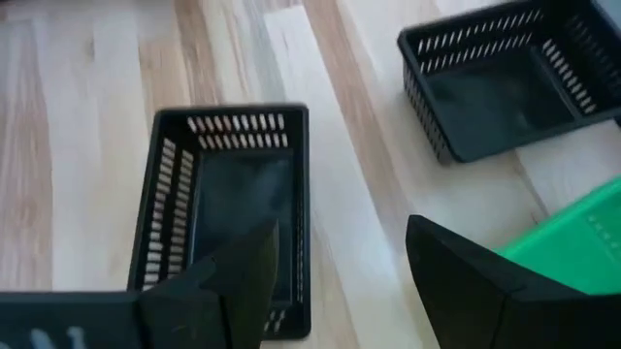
point x=255, y=184 distance from viewpoint ... 26.3 centimetres
range to point x=408, y=173 ... 26.3 centimetres
point x=455, y=72 vs point x=44, y=319 depth delta ... 25.1 centimetres
measured depth of point x=14, y=289 ... 24.4 centimetres
point x=127, y=20 depth (from camera) ... 32.7 centimetres
measured depth of point x=122, y=136 ... 28.3 centimetres
